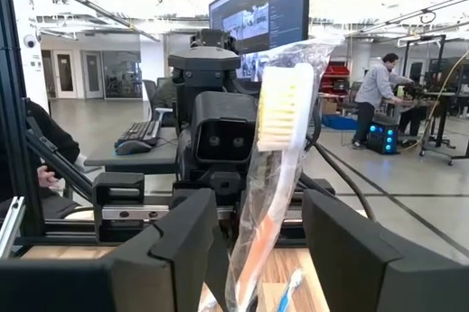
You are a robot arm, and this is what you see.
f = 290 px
### Would the gripper have to move left or right to meet the toothbrush at 295,283?
right

### I want to know the distance between the gripper fingertips and the wrapper at 267,177.
approx. 1.6 cm

### how far in front of the tool tip is the toothbrush at 295,283, along the approach
approx. 28.8 cm

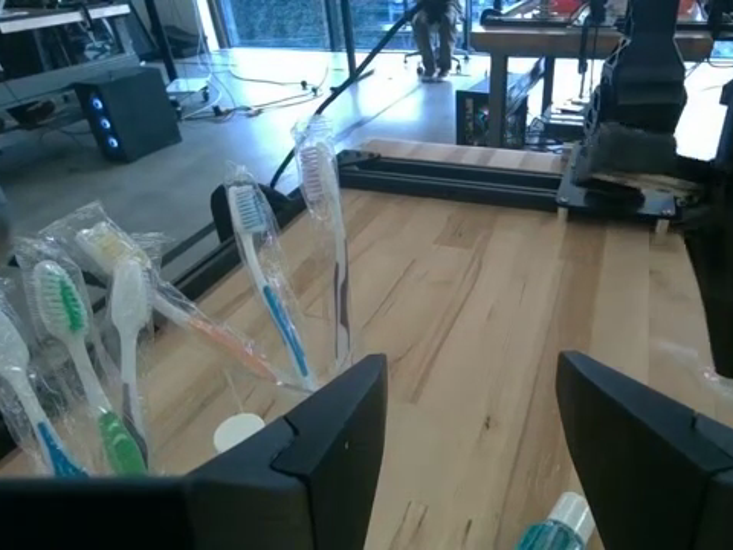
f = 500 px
### Would the gripper have to move left or right to meet the whitish toothbrush at 132,287?
left

### how far in front of the tool tip is the whitish toothbrush at 132,287, along the approach
approx. 10.5 cm

